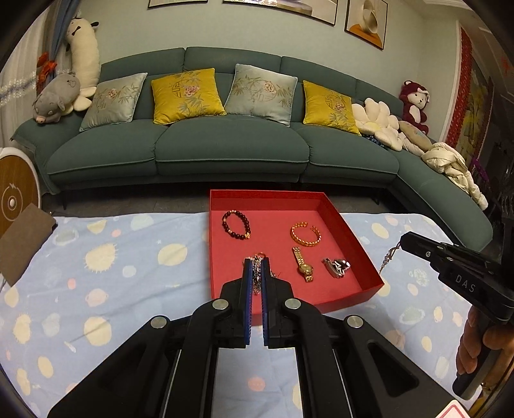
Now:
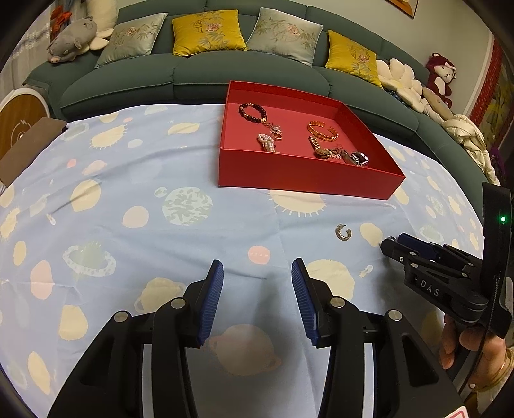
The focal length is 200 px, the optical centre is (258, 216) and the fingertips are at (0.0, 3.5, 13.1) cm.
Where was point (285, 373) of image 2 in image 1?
out of view
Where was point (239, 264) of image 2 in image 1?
[240, 392]
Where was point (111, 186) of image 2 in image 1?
[119, 323]
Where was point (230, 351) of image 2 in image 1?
out of view
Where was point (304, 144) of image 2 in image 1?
[288, 257]
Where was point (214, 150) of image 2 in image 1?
[205, 286]
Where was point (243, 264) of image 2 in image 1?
[244, 392]
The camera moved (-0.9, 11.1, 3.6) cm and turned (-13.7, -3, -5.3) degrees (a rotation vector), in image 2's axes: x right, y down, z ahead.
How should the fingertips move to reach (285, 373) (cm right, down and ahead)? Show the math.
In image 1: out of view, so can't triangulate
Depth by eye ≈ 11.3 cm
Right of the camera ≈ 2.0 cm
Down from the camera ≈ 11.7 cm
From the fingertips = (right, down, depth) − fingertips = (2.0, 11.7, 11.3) − (0.0, 3.5, 13.1) = (2.0, 8.2, -1.8) cm
Between the fingers? no
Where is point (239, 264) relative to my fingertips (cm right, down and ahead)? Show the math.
In image 1: (240, 392)
Lens distortion: too large to triangulate
Depth by eye ≈ 16.2 cm
Right of the camera = (x − centre x) × depth ÷ focal length = (239 − 258) × 16.2 ÷ 200 = -1.5 cm
Down from the camera = (y − centre y) × depth ÷ focal length = (264 − 216) × 16.2 ÷ 200 = 3.9 cm
From the fingertips = (right, down, depth) − fingertips = (-1.5, 3.9, 16.2) − (0.0, 3.5, 13.1) = (-1.5, 0.4, 3.1) cm
Between the fingers? no
